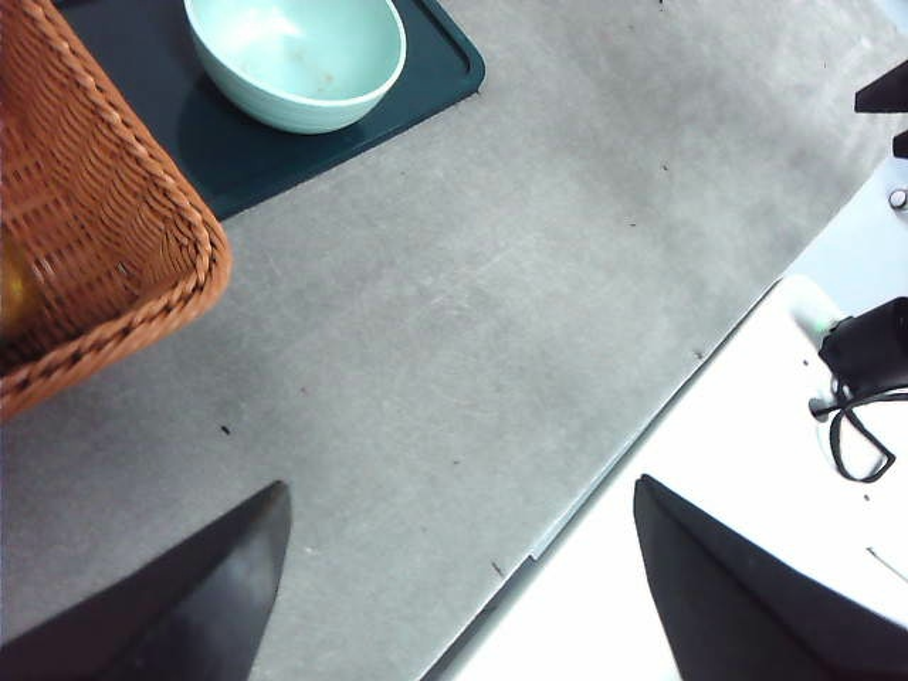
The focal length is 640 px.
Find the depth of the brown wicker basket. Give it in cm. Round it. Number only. 32
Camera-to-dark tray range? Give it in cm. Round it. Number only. 37
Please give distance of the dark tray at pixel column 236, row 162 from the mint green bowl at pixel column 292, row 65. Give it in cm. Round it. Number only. 9
